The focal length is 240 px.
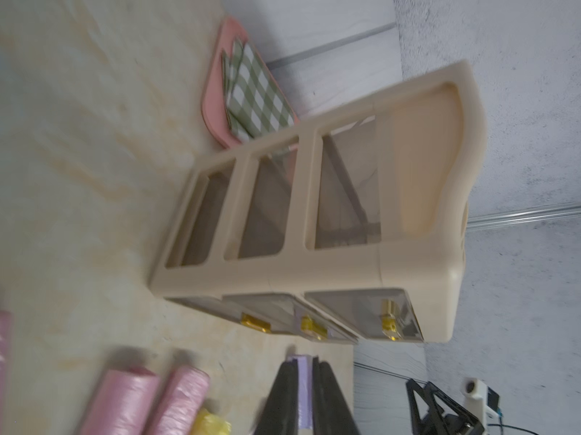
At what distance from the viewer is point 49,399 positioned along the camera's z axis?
16.4 centimetres

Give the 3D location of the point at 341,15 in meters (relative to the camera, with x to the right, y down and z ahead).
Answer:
(0.081, -0.296, 0.395)

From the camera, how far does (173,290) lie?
214 millimetres

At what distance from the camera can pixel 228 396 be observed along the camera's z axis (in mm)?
296

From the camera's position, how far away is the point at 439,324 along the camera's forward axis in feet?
0.604

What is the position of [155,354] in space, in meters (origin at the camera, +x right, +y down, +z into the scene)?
(-0.128, 0.122, 0.229)

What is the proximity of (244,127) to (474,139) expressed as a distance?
0.327m

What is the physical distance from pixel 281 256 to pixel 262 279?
0.78 inches

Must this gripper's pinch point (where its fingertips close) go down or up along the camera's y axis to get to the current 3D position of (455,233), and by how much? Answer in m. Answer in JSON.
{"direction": "up", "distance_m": 0.047}

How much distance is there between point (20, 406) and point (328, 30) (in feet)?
1.746

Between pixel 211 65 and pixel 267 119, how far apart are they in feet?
0.392

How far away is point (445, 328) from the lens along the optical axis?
0.636 ft

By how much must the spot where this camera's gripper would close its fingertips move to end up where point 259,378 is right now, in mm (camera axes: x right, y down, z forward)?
(-49, 167, 257)

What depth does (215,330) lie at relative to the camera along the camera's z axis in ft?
0.974

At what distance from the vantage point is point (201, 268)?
0.203 m

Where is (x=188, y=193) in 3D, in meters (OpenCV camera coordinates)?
(-0.114, -0.024, 0.279)

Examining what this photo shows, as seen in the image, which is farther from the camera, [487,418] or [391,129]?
[487,418]

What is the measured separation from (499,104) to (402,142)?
19.96 inches

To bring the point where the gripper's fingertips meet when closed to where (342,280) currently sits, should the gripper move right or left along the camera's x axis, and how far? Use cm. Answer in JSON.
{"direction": "right", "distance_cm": 2.7}

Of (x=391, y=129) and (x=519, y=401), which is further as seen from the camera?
(x=519, y=401)

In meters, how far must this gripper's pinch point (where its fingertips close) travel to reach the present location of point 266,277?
0.074

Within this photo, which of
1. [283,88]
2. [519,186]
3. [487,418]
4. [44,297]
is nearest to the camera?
[44,297]

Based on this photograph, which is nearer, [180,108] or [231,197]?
[231,197]

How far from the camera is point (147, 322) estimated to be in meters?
0.229

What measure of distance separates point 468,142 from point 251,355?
0.345m

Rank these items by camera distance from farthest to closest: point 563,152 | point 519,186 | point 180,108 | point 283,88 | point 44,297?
1. point 519,186
2. point 563,152
3. point 283,88
4. point 180,108
5. point 44,297

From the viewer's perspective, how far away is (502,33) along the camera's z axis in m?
0.400
